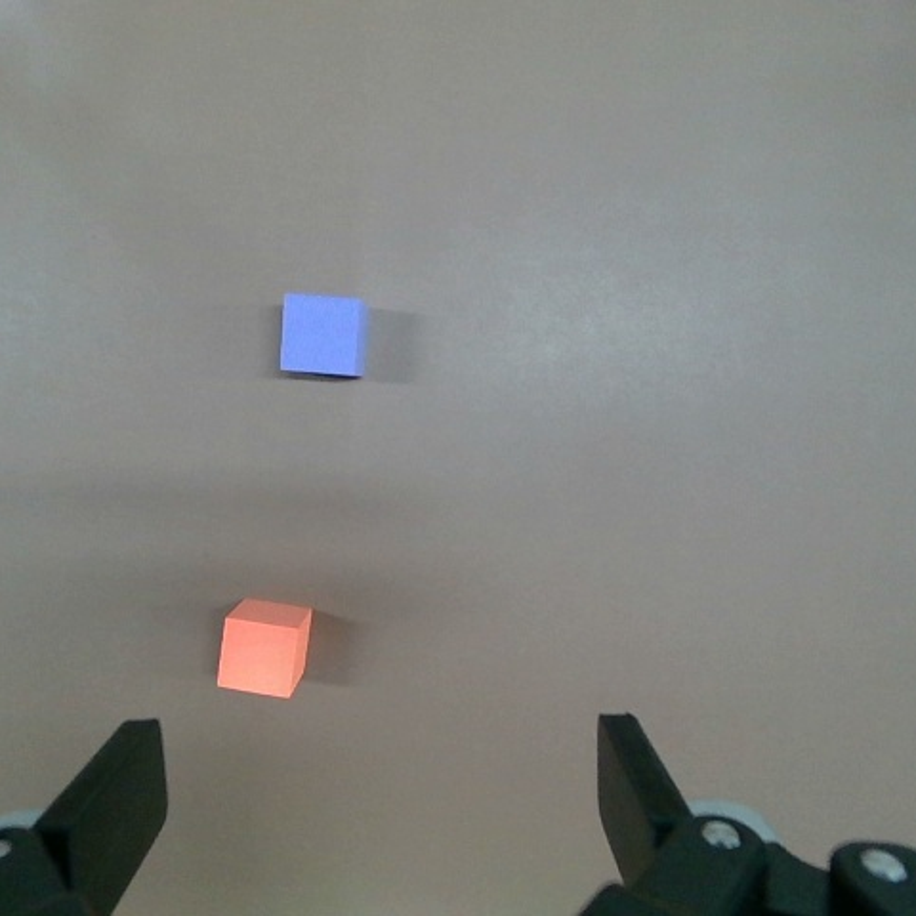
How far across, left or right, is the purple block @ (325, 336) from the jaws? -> 6.7 cm left
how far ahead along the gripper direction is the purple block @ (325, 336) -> 43.1 cm
